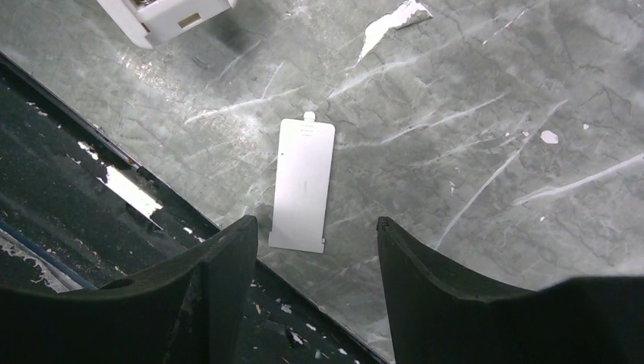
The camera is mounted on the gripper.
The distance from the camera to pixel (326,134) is 0.146 m.
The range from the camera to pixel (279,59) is 0.139 m.
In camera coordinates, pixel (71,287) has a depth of 0.164 m.
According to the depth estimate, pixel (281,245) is 0.161 m from the camera.
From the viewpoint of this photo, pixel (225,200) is 0.156 m away.
